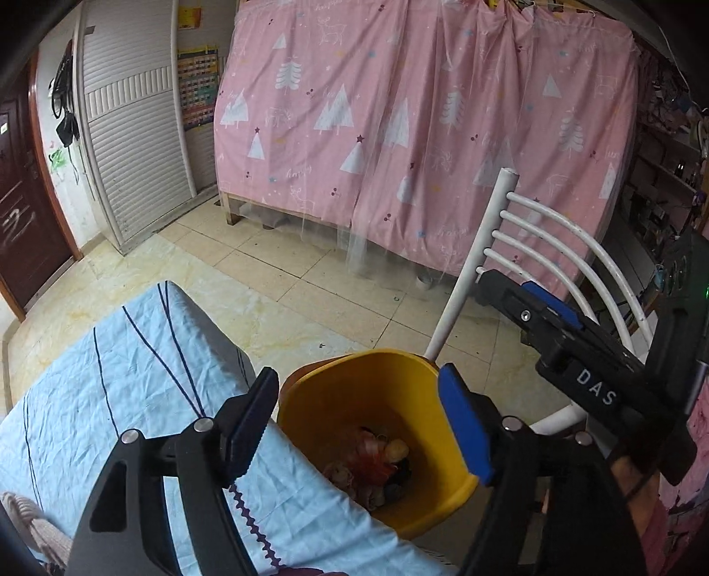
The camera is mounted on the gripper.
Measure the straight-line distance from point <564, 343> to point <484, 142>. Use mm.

Looks like 1063 millimeters.

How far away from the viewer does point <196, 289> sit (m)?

It's 1.262 meters away.

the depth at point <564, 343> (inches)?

Roughly 3.5 inches.

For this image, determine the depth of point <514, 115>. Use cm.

It's roughly 72.3 centimeters from the lens.

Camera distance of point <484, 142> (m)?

The camera is 0.839 meters from point <484, 142>.

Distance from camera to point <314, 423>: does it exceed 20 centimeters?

yes

